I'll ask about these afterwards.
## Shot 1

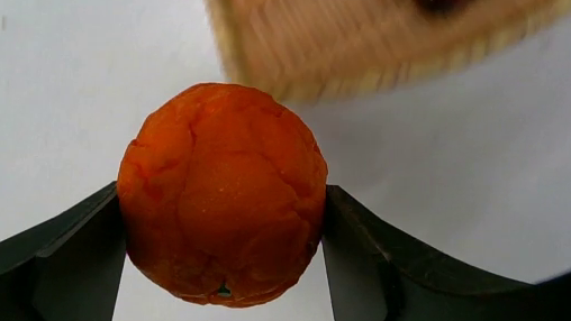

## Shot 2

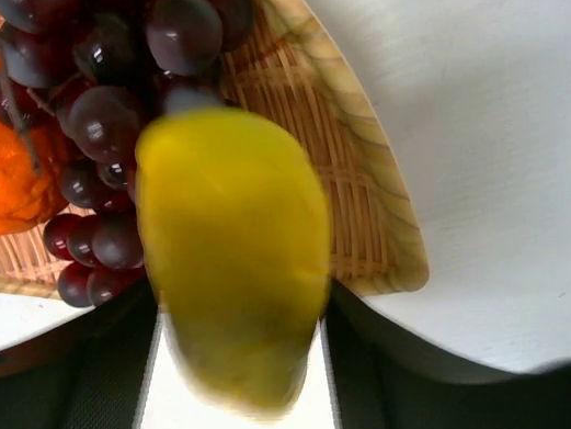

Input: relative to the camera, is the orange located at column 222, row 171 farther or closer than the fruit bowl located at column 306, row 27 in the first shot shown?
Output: closer
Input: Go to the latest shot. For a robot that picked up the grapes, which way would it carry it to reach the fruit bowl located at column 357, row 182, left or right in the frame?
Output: right
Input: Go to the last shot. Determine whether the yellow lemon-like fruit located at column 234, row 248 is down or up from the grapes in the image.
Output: down
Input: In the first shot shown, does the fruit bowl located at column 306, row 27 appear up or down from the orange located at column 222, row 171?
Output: up
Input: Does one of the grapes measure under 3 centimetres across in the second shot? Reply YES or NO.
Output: YES
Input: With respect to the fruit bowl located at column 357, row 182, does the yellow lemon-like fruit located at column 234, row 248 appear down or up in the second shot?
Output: down
